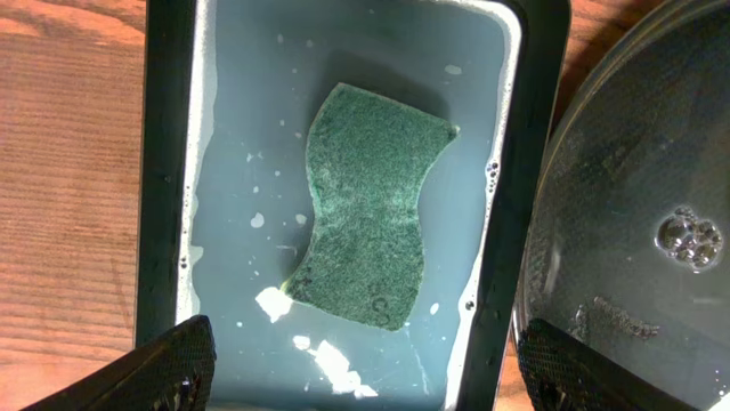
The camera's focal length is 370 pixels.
(1) What's the approach distance from the fingertips to the sponge at 371,206?
[1] 10.1 centimeters
[2] 21.4 centimeters
Solution: [1] 10.1 centimeters
